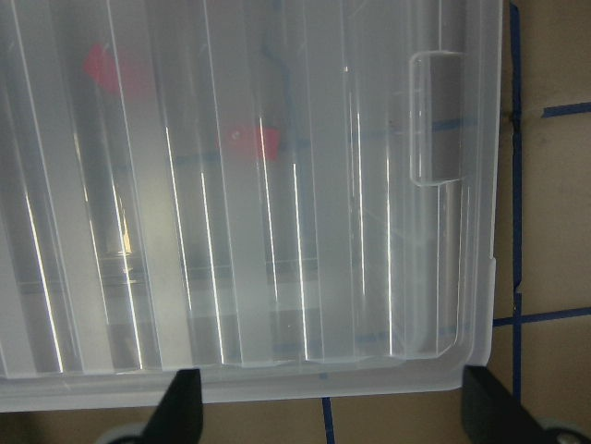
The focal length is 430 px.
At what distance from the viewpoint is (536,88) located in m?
0.446

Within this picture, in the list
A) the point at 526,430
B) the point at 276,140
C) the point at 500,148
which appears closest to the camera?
the point at 526,430

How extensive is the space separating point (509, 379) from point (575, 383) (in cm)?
8.5

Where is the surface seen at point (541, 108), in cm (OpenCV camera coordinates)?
(25.5, -11.7, 45.1)

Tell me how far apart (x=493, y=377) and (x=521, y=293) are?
0.415 m

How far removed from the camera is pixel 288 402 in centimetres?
52.7

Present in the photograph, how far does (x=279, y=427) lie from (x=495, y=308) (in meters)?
0.302

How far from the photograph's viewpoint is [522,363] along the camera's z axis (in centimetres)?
51.8

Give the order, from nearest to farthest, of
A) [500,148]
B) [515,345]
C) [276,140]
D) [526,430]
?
[526,430], [276,140], [500,148], [515,345]

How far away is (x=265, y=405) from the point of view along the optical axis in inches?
20.78

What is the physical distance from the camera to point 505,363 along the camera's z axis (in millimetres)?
517

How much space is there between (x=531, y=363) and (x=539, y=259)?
13.2 cm

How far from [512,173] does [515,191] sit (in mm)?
20

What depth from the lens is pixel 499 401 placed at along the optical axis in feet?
0.394

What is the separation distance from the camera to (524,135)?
457 millimetres

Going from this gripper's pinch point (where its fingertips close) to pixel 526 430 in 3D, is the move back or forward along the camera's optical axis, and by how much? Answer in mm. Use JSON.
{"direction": "back", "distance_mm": 50}

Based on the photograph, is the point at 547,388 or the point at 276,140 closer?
the point at 276,140

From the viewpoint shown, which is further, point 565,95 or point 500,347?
point 500,347

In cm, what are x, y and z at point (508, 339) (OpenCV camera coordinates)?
(24.8, 14.5, 51.0)

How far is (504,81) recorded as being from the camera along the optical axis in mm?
445

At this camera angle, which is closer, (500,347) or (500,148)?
(500,148)

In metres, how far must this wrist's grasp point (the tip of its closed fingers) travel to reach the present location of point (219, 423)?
0.435

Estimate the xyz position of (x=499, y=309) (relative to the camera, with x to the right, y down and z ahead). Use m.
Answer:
(0.233, 0.106, 0.501)

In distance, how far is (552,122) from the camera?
0.454m

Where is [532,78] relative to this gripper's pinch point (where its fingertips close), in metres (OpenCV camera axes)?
(0.231, -0.207, 0.284)

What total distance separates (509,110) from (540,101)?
0.034 m

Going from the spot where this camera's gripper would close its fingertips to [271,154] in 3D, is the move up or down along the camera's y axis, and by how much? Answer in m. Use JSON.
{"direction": "up", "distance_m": 0.126}
